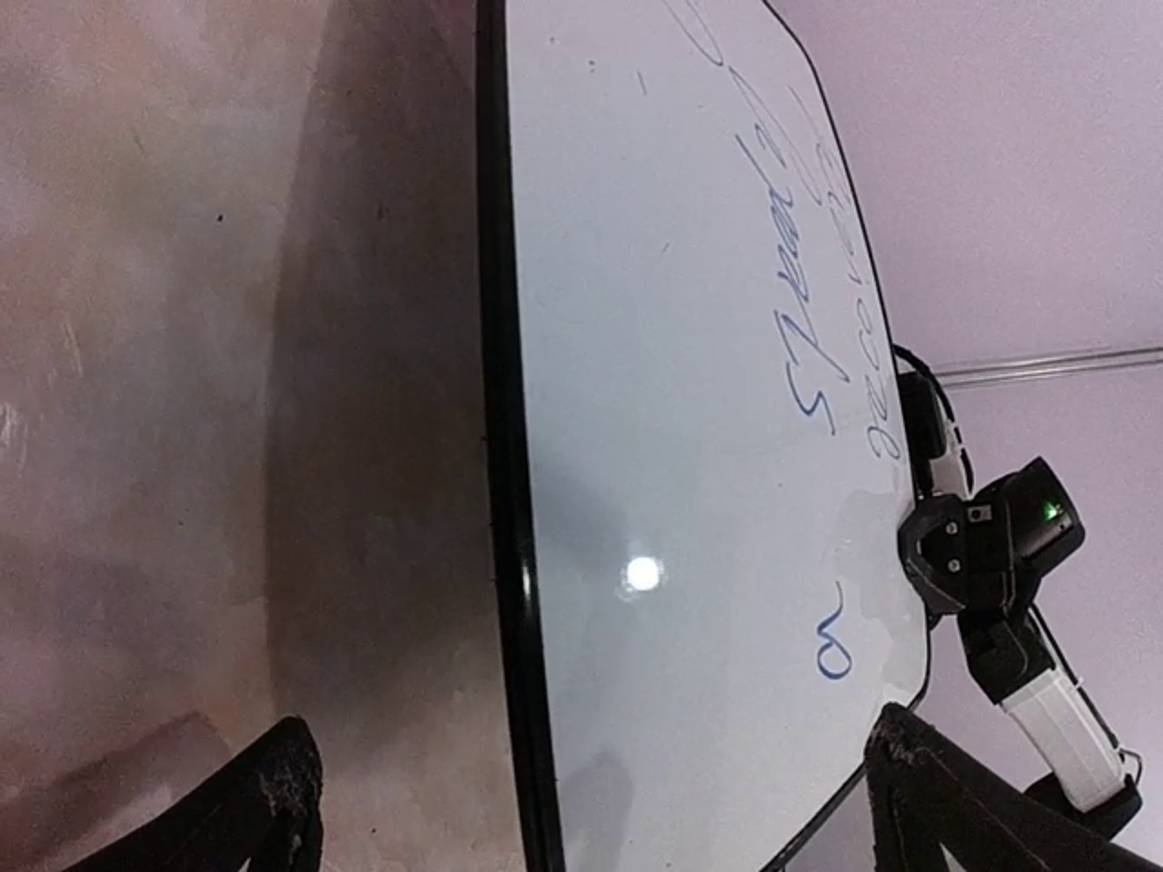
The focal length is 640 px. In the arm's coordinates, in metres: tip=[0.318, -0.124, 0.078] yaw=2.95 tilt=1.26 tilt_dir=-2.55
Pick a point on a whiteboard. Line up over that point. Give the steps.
Whiteboard: pixel (713, 616)
Where the gripper would land: (537, 749)
Gap right in the image ≈ 0.056 m
Gap up in the image ≈ 0.021 m
Image right, in the arm's axes = (cos(yaw), sin(yaw)) = (cos(2.95), sin(2.95)) = (-0.982, 0.190)
Image up, in the arm's axes = (-sin(yaw), cos(yaw)) = (-0.190, -0.982)
Move = gap right × image right + gap up × image up = 0.056 × (-0.982, 0.190) + 0.021 × (-0.190, -0.982) = (-0.059, -0.010) m
New position = tip + move = (0.318, -0.124) + (-0.059, -0.010) = (0.259, -0.134) m
Length of the move = √((-0.059)² + (-0.010)²) = 0.060 m
Lined up before moving (within 0.02 m)? 0.060 ≥ 0.02, so no
